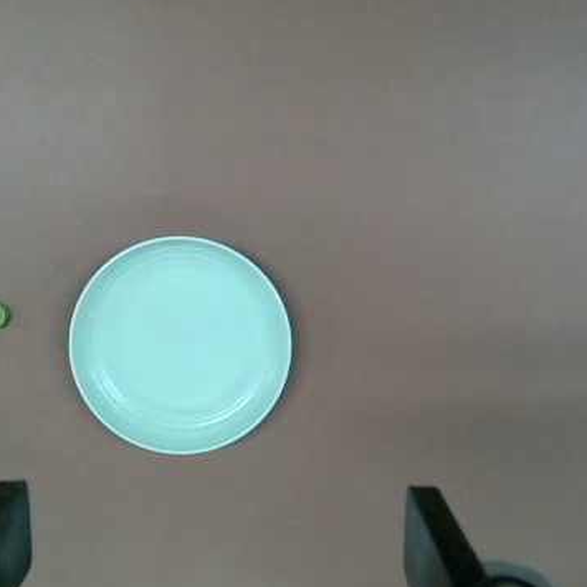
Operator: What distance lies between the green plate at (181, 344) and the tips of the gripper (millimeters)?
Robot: 436 mm
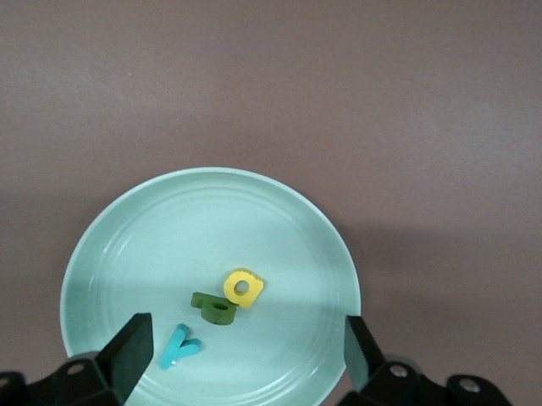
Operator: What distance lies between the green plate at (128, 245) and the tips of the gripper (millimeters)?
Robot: 114 mm
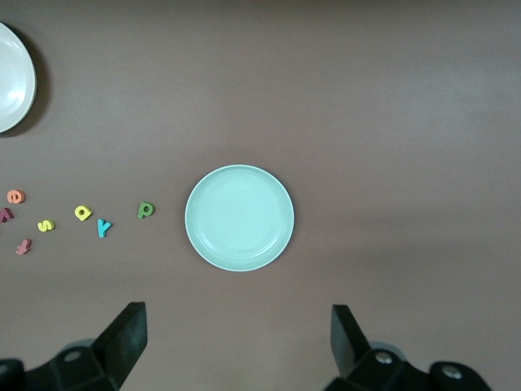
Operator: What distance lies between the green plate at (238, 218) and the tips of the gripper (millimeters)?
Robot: 435 mm
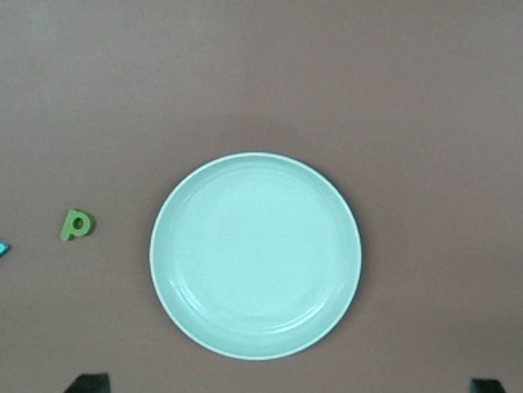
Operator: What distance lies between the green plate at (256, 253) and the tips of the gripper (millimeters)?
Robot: 436 mm
